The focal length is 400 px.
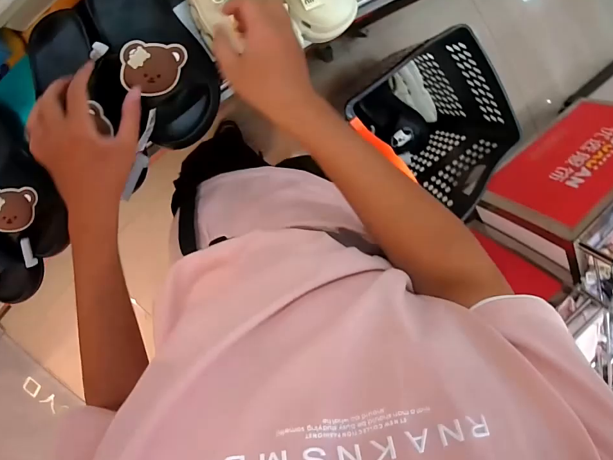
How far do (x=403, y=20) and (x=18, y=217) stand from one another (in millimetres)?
1531

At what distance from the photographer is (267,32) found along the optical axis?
0.346m

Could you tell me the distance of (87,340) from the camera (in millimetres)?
352

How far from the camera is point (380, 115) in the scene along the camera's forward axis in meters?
1.194

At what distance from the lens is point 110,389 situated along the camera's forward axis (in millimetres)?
355

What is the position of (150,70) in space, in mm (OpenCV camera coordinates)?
(-162, -173, 370)

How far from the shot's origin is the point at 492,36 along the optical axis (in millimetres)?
1492

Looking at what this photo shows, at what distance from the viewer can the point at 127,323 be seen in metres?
0.378

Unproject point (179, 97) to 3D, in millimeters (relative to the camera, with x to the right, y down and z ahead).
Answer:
(-151, -163, 444)

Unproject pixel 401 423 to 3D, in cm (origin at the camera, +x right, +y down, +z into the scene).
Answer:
(5.1, 10.1, 18.8)

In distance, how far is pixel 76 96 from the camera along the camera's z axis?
0.308 m

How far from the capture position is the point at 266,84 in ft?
1.196

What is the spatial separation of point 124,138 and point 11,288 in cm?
30.1

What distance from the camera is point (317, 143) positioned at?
14.81 inches
